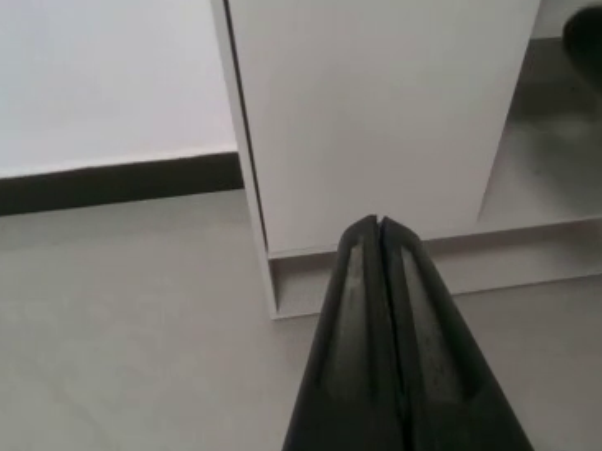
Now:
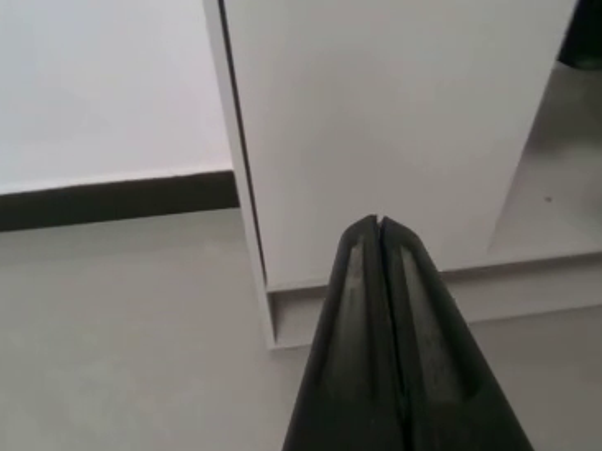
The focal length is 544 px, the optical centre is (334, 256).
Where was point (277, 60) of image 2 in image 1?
[273, 29]
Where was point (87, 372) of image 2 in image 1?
[99, 343]
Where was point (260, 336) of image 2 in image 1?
[263, 307]
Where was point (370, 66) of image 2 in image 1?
[360, 35]
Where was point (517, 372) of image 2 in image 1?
[509, 338]
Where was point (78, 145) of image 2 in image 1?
[87, 129]
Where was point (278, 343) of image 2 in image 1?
[280, 312]
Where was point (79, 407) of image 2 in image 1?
[92, 375]
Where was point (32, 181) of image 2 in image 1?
[43, 165]
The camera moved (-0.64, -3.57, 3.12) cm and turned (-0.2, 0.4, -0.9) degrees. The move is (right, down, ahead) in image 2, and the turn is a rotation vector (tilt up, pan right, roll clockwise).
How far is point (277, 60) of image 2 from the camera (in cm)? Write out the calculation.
Match in image 1: (273, 29)
Lens distortion: small
Corrected for the turn = (273, 29) rotated by (0.2, -0.4, 0.9) degrees = (273, 26)
Shift in y = 26 − 60 = -34 px
Pixels from centre = 26 − 256 = -230 px
Depth = (focal length × move down − pixels from centre × move ahead) ÷ shift = (544 × (-3.57) − (-230) × 3.12) ÷ (-34) = (-1942.08 − (-717.6)) ÷ (-34) = -1224.48 ÷ (-34) = 36.0 cm
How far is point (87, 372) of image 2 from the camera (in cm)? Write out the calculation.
Match in image 1: (99, 343)
Lens distortion: small
Corrected for the turn = (99, 343) rotated by (0.2, -0.4, 0.9) degrees = (93, 338)
Shift in y = 338 − 372 = -34 px
Pixels from centre = 338 − 256 = 82 px
Depth = (focal length × move down − pixels from centre × move ahead) ÷ shift = (544 × (-3.57) − 82 × 3.12) ÷ (-34) = (-1942.08 − 255.84) ÷ (-34) = -2197.92 ÷ (-34) = 64.6 cm
